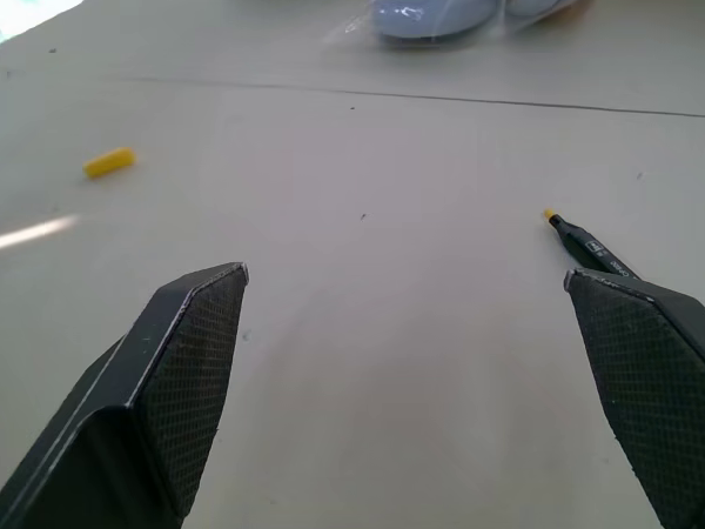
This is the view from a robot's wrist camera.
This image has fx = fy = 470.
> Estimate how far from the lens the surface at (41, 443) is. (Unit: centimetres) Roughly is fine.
5
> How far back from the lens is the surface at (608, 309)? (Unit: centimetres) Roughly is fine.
9
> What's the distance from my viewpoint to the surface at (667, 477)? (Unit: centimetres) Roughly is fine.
7
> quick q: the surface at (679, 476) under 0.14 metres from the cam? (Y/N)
Y.
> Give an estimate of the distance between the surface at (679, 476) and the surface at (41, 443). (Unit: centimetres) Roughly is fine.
9
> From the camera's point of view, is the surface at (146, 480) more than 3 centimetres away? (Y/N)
Y.
